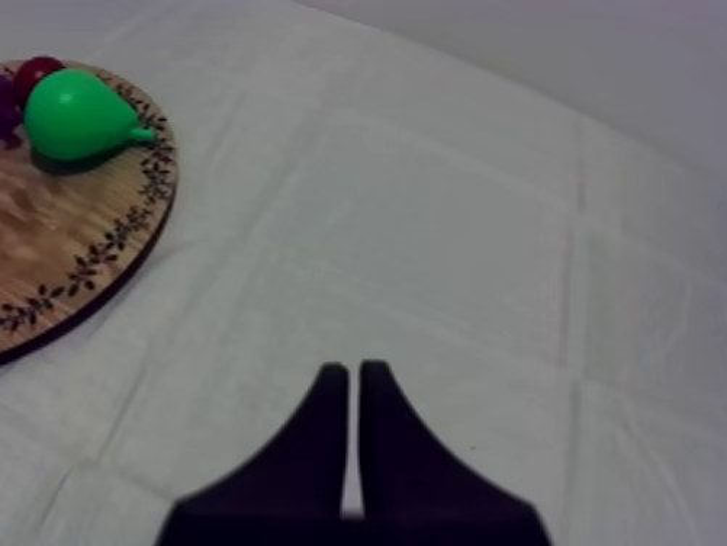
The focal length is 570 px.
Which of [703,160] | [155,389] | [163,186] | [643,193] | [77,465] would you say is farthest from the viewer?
[703,160]

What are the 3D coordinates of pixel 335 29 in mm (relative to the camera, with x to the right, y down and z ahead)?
(-31, -267, 579)

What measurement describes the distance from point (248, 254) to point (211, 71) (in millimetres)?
222

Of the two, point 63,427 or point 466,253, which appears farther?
point 466,253

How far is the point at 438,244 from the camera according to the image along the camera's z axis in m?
0.394

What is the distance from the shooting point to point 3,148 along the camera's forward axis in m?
0.360

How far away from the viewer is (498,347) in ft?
1.133

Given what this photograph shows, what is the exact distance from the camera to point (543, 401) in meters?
0.323

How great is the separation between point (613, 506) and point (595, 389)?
0.081 metres

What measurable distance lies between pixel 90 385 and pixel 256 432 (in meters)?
0.091

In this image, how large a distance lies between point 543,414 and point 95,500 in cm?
25.1

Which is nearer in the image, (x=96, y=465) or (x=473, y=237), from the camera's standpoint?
(x=96, y=465)

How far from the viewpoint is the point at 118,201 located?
13.59 inches

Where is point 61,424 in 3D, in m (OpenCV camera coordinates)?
(-0.153, 0.076, 0.248)

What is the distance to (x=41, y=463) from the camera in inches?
9.16

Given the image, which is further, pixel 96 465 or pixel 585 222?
pixel 585 222

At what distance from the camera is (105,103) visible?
1.138 ft

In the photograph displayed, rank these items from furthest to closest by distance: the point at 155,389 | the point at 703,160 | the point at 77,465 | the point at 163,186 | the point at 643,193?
the point at 703,160 → the point at 643,193 → the point at 163,186 → the point at 155,389 → the point at 77,465

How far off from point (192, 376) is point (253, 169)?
7.01 inches

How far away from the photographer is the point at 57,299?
0.937 ft

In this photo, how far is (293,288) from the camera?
0.341 m

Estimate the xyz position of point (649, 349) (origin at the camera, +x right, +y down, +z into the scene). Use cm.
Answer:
(21.0, 5.6, 37.4)

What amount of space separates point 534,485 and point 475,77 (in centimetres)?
43.9
